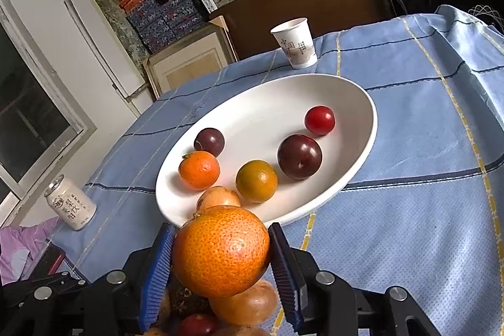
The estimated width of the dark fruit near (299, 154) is 3.9 centimeters.
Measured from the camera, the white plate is 35.7 centimeters away.
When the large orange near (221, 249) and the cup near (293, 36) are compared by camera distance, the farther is the cup.
